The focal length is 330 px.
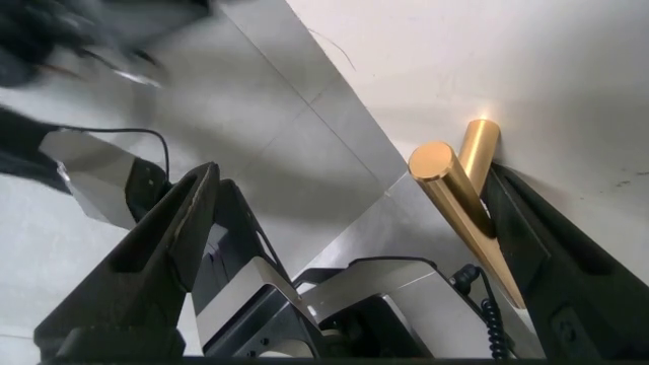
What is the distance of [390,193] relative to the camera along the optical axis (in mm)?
952

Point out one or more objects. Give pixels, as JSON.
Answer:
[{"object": "brass handle", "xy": [461, 193]}]

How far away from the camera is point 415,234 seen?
0.88 meters
